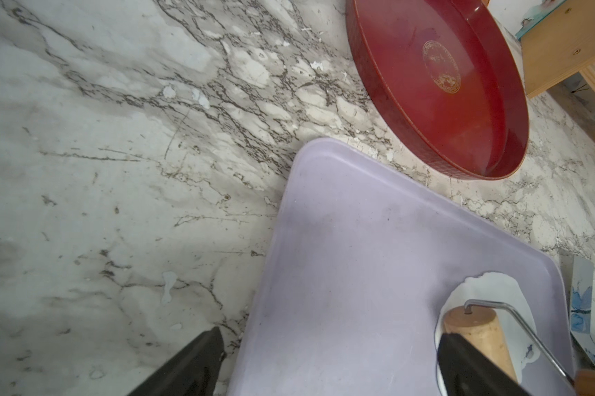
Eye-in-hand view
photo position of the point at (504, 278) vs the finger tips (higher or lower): higher
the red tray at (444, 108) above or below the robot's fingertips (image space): above
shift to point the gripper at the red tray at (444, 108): right by 13.9 cm; up by 6.5 cm
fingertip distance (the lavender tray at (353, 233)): 9.9 cm
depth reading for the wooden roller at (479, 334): 17.4 cm
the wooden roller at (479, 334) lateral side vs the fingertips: right
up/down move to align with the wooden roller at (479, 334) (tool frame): down by 6.7 cm
